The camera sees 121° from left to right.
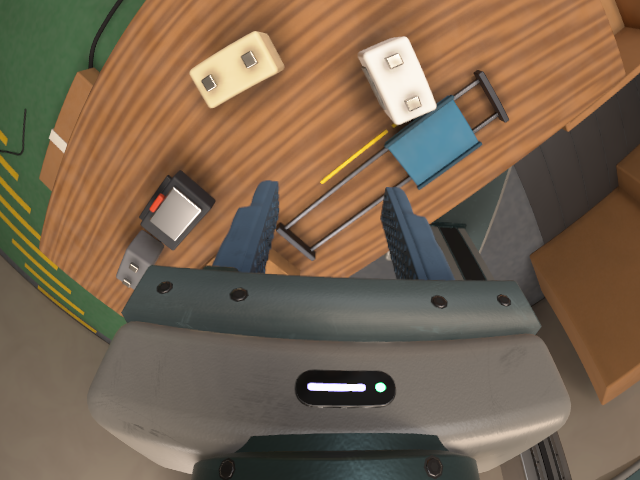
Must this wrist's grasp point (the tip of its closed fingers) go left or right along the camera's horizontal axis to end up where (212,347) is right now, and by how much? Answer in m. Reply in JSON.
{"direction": "left", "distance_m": 0.028}

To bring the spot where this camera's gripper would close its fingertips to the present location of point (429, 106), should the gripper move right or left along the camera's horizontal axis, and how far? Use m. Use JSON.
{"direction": "right", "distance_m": 0.128}

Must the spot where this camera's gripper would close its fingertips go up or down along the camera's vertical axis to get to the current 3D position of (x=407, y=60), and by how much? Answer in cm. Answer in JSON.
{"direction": "up", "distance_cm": 18.6}

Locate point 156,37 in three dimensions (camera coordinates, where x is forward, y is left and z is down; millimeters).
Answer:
(328, 238, -295)

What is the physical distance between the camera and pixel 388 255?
4.009 ft

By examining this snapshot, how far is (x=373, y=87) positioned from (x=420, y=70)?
0.212 feet

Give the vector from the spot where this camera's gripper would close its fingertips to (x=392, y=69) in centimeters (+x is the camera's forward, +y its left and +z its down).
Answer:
(14.4, -7.8, -17.5)

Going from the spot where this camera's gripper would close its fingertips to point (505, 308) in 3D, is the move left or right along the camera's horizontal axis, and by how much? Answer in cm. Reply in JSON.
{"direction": "right", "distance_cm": 4.4}

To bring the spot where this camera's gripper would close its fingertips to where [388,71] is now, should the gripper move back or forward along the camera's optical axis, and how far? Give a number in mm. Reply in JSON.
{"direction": "forward", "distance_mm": 145}

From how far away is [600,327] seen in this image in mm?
963

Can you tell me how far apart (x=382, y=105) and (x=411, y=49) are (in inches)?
3.34

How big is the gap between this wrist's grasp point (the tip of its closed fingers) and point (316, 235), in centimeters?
37.0

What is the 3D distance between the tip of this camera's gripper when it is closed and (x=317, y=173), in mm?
311

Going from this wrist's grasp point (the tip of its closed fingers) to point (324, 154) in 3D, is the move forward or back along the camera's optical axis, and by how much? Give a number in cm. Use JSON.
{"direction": "forward", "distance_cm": 28.2}

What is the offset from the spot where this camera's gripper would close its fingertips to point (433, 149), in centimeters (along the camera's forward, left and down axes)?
(24.4, -15.9, -11.0)

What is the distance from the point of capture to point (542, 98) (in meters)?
0.36

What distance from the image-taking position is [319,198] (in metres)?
0.48

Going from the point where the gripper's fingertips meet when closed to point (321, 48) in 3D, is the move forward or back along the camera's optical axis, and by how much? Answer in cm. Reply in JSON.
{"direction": "forward", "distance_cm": 18.9}

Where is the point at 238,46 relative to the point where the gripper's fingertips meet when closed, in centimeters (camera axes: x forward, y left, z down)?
(12.9, 10.0, -20.1)

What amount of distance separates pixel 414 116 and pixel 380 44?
9.9cm
